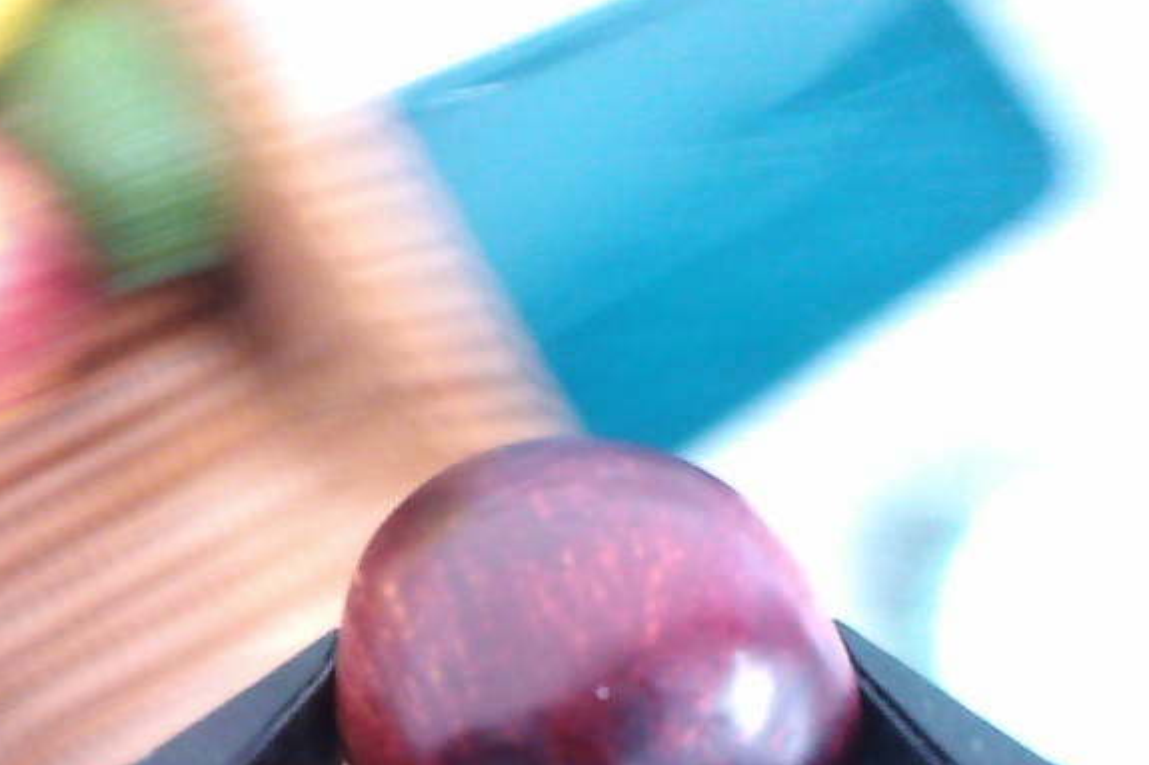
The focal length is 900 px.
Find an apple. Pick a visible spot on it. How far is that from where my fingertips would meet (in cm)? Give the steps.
Where the fingertips would meet: pixel (597, 650), depth: about 12.3 cm
Apple: pixel (600, 696), depth: about 9.0 cm
Forward = object depth - fingertip depth = 9.0 - 12.3 = -3.3 cm
Right of the fingertips: about 0.0 cm
Down from the fingertips: about -0.3 cm
Total distance = sqrt(forward^2 + right^2 + down^2) = sqrt((-3.3)^2 + 0.0^2 + (-0.3)^2) = 3.3 cm
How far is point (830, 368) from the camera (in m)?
0.321
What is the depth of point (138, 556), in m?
0.254
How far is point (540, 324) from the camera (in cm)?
30.2
